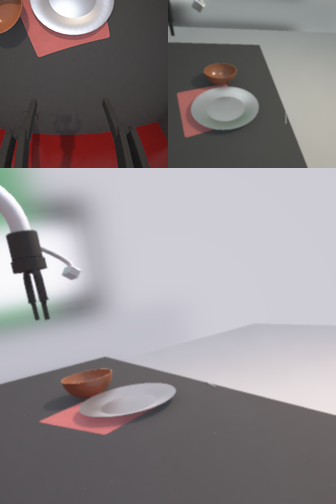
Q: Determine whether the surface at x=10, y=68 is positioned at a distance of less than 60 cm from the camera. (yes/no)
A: yes
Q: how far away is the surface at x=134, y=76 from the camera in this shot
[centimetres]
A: That's 49.0 cm.
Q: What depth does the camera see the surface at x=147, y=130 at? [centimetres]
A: About 82.5 cm from the camera.
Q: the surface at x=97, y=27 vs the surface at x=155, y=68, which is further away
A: The surface at x=155, y=68 is further away.
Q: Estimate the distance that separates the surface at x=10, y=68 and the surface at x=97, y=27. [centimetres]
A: I'd say 36.6 cm.
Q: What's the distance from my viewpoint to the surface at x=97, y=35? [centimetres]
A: Depth: 34.8 cm.
